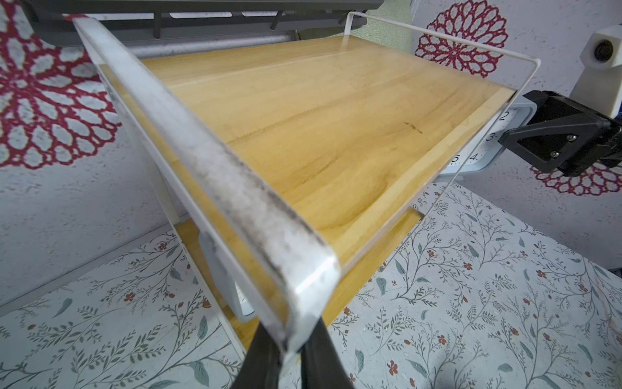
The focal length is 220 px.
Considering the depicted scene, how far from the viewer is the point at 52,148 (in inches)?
11.72

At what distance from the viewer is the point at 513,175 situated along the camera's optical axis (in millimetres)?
596

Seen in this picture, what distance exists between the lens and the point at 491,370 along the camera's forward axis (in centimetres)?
33.8

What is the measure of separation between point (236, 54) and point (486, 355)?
535 millimetres

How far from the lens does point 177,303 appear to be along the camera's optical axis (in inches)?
14.02

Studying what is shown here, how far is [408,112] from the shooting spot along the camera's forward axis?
0.152 metres

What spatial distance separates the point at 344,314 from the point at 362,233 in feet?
1.130

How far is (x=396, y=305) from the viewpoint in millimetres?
389

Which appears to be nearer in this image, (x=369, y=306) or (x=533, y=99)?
(x=533, y=99)

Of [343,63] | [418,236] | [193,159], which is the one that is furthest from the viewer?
[418,236]

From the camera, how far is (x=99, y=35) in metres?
0.112

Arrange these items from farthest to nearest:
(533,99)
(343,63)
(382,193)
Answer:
1. (533,99)
2. (343,63)
3. (382,193)

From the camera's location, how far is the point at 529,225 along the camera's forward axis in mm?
562

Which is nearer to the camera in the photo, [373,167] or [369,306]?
[373,167]

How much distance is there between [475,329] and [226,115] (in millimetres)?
508

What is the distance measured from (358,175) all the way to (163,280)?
0.407 m

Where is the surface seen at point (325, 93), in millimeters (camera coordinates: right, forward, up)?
(21, 156, 67)

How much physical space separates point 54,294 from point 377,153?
1.698 feet

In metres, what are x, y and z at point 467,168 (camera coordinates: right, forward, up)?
(0.220, 0.277, 0.029)

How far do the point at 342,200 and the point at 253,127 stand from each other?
61mm

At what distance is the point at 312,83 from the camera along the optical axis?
0.163 meters

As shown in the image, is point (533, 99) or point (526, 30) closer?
point (533, 99)

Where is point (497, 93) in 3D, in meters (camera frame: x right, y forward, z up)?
(0.178, 0.192, 0.082)
